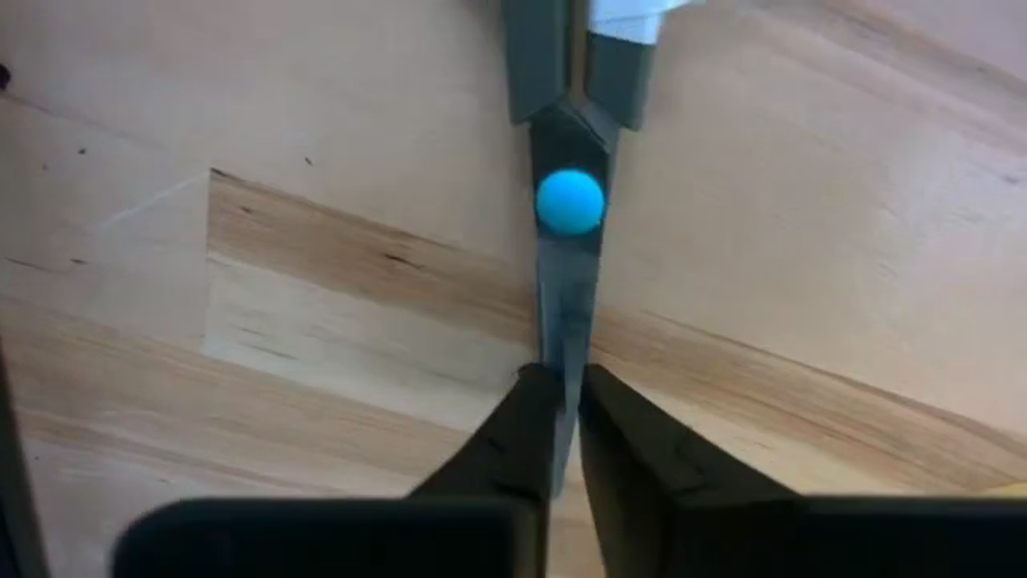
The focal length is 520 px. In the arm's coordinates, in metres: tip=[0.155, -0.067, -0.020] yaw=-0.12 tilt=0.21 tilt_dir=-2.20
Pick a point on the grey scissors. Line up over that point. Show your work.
Grey scissors: at (560, 241)
Spot straight below the gripper: (566, 380)
Error right in the picture ≈ -0.002 m
Error up in the picture ≈ 0.033 m
Picture right, in the arm's axes = (cos(yaw), sin(yaw)) = (cos(-0.12), sin(-0.12)) = (0.993, -0.120)
Picture up, in the arm's axes = (-sin(yaw), cos(yaw)) = (0.120, 0.993)
Move = error right × picture right + error up × picture up = -0.002 × (0.993, -0.120) + 0.033 × (0.120, 0.993) = (0.002, 0.033) m
Target = tip + move = (0.155, -0.067) + (0.002, 0.033) = (0.157, -0.034) m
Length of the move = √(0.002² + 0.033²) = 0.033 m
Lined up already (within 0.02 m)? 0.033 ≥ 0.02, so no
